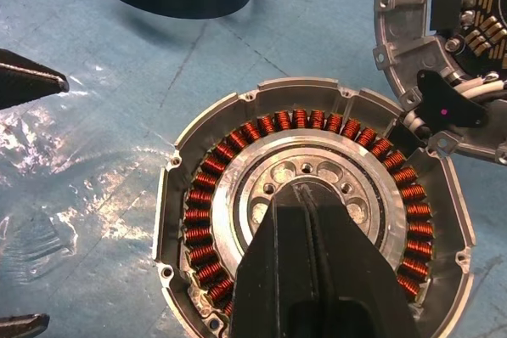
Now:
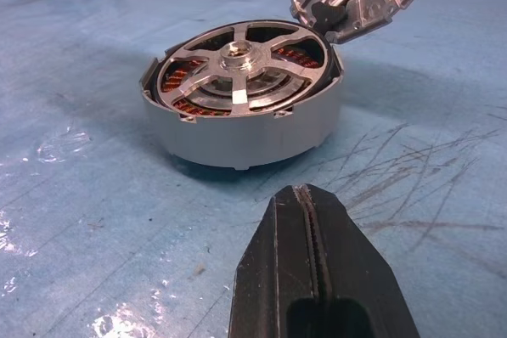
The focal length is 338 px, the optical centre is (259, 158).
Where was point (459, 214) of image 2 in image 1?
out of view
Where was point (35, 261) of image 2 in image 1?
out of view
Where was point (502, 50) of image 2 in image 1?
out of view
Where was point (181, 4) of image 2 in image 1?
out of view
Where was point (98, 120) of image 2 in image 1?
[72, 195]
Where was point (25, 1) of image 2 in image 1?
out of view
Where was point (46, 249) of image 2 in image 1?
out of view
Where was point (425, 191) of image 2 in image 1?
out of view
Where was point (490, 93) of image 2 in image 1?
out of view
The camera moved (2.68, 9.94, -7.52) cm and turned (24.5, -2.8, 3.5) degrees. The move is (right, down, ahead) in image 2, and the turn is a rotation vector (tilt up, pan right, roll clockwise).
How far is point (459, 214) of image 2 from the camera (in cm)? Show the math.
Match in image 1: out of view, so can't triangulate
Estimated depth: about 12.7 cm
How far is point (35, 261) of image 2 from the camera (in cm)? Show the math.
Match in image 1: out of view, so can't triangulate
Estimated depth: about 12.4 cm
